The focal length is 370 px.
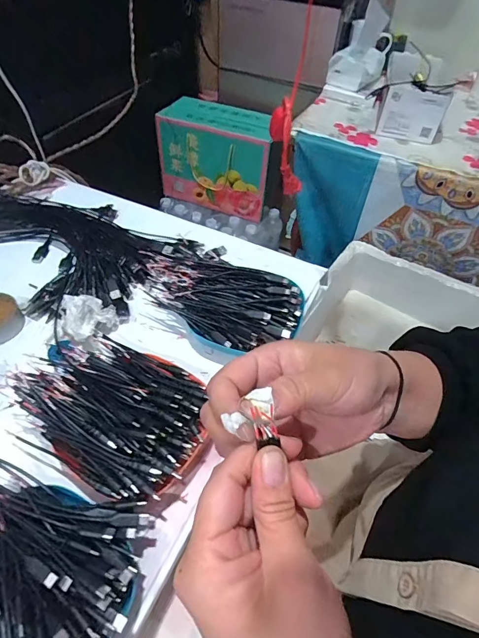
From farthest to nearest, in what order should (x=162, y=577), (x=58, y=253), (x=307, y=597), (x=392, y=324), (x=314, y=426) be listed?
1. (x=392, y=324)
2. (x=58, y=253)
3. (x=162, y=577)
4. (x=314, y=426)
5. (x=307, y=597)

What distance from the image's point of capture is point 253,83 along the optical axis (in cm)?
101.8

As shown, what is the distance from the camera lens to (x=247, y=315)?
1.389 feet

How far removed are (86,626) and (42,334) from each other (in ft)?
1.027

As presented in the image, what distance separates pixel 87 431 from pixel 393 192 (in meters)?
0.749

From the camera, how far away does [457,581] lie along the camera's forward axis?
0.180 meters

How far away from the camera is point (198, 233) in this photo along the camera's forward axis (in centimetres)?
59.0

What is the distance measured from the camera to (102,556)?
0.907 ft

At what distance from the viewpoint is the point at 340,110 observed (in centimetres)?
88.6

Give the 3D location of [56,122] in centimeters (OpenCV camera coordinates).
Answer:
(-35.1, -37.7, 71.8)

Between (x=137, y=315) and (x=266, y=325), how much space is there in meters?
0.178

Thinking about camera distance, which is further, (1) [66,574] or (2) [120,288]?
(2) [120,288]

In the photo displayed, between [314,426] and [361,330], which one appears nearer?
[314,426]

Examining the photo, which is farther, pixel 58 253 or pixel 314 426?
pixel 58 253

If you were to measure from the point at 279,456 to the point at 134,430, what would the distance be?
17.3cm

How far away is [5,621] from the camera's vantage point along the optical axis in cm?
24.4

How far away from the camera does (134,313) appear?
1.607ft

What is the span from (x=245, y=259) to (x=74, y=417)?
329 mm

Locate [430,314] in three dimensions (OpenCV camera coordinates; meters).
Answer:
(0.444, -0.010, 0.870)

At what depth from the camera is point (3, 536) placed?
285 millimetres

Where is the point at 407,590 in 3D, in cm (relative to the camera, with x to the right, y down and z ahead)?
(9.6, 15.5, 21.3)

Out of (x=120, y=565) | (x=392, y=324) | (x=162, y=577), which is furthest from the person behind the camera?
(x=392, y=324)

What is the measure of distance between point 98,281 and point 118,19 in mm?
617
